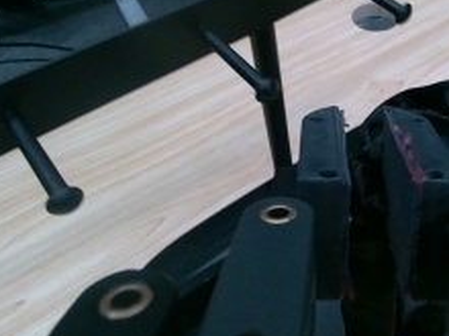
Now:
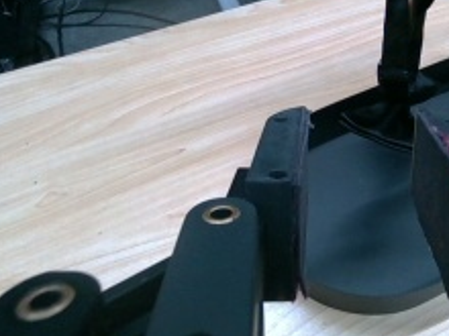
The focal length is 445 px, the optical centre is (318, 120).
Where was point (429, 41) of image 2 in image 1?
[324, 101]
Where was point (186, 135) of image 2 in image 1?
[27, 279]
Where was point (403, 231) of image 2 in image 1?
out of view
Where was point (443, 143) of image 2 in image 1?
on the gripper
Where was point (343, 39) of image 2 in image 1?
[223, 111]
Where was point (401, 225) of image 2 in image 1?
out of view
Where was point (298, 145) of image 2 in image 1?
on the gripper
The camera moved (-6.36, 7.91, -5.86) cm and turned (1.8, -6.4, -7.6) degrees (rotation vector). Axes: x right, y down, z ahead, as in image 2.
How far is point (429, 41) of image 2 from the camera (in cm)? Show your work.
Same point in image 1: (324, 101)
Lens distortion: small
Without the rotation = (324, 101) rotated by (-1.8, 6.4, 7.6) degrees = (375, 119)
Parallax in y = 119 − 41 = 78 px
Pixels from centre = 119 − 120 = -1 px
Depth = (focal length × move down − pixels from centre × move ahead) / parallax = (445 × 7.91 − (-1) × (-5.86)) / 78 = (3519.95 − 5.86) / 78 = 3514.09 / 78 = 45.1 cm
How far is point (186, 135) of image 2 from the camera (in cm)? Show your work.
Same point in image 1: (27, 279)
Lens distortion: small
Without the rotation = (27, 279) rotated by (-1.8, 6.4, 7.6) degrees = (73, 249)
Parallax in y = 249 − 135 = 114 px
Pixels from centre = 249 − 120 = 129 px
Depth = (focal length × move down − pixels from centre × move ahead) / parallax = (445 × 7.91 − 129 × (-5.86)) / 114 = (3519.95 − (-755.94)) / 114 = 4275.89 / 114 = 37.5 cm
